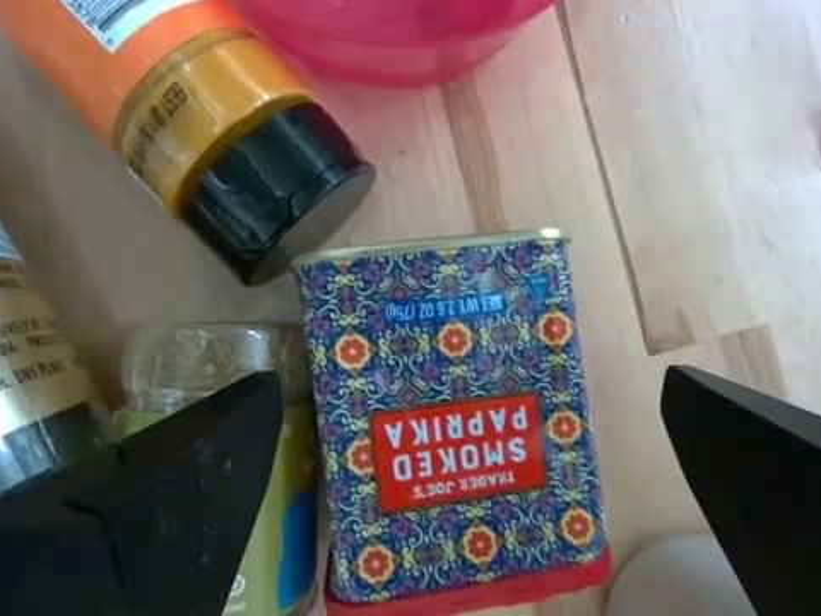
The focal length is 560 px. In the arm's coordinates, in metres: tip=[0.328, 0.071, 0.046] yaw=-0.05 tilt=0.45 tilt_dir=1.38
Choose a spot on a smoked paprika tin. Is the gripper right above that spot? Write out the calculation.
Smoked paprika tin: at (462, 411)
Spot straight below the gripper: (480, 394)
Offset right in the picture ≈ -0.004 m
Offset up in the picture ≈ -0.003 m
Picture right, in the arm's axes = (cos(yaw), sin(yaw)) = (cos(-0.05), sin(-0.05)) = (0.999, -0.050)
Picture up, in the arm's axes = (-sin(yaw), cos(yaw)) = (0.050, 0.999)
Move = offset right × picture right + offset up × picture up = -0.004 × (0.999, -0.050) + (-0.003) × (0.050, 0.999) = (-0.004, -0.003) m
Target = tip + move = (0.328, 0.071) + (-0.004, -0.003) = (0.324, 0.068) m
Distance to move = √((-0.004)² + (-0.003)²) = 0.005 m
Lined up (within 0.02 m)? 0.005 < 0.02, so yes
